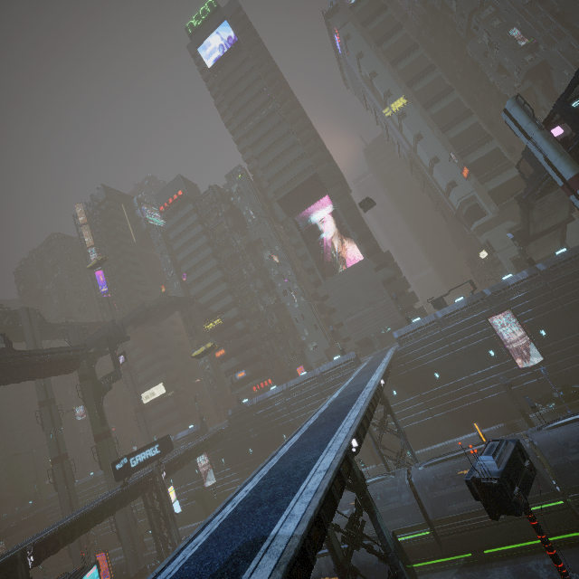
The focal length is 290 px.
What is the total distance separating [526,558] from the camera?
715 inches

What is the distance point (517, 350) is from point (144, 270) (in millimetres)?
81915

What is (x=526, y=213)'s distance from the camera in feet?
106

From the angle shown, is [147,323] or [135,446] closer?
[147,323]

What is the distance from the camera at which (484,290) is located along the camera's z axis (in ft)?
117

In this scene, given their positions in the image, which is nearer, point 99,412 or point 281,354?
point 99,412

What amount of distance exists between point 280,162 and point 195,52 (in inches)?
1875

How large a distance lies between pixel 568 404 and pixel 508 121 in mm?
29090

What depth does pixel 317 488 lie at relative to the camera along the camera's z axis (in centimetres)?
841

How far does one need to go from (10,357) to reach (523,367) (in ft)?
188

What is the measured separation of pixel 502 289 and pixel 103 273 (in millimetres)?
84175

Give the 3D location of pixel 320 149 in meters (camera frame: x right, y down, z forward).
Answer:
(6.46, -28.92, 59.91)

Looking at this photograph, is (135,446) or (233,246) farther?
(135,446)

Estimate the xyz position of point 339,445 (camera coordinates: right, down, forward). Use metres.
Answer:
(1.94, 6.02, 11.16)

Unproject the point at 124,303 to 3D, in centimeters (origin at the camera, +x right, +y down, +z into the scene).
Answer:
(-4110, 349, 7206)

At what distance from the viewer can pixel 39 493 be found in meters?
71.9

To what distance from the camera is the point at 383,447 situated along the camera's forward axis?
26391 mm

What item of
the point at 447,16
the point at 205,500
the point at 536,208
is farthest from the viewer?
the point at 447,16

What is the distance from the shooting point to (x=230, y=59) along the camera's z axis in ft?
207

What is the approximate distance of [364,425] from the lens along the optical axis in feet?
53.0

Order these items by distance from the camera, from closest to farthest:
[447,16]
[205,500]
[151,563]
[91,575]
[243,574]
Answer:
[243,574] < [91,575] < [151,563] < [205,500] < [447,16]

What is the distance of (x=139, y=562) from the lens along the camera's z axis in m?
38.0

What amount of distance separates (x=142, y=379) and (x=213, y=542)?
73153mm
